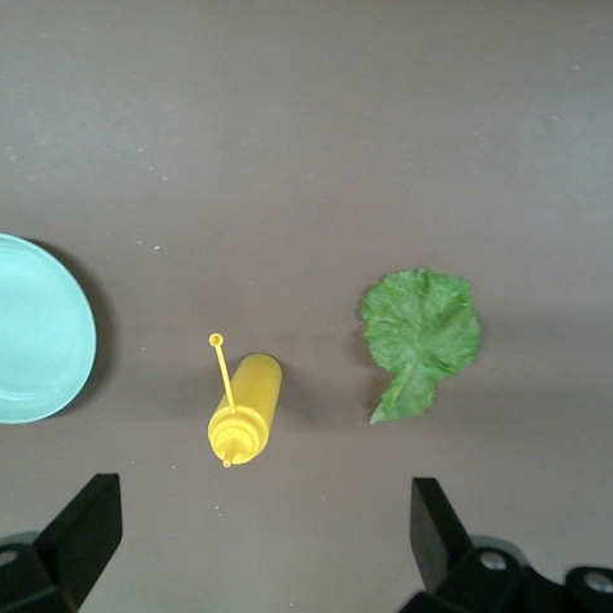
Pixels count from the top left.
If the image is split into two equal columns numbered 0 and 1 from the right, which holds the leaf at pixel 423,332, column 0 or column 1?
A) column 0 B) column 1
A) column 0
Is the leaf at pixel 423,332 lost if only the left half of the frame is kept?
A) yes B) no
A) yes
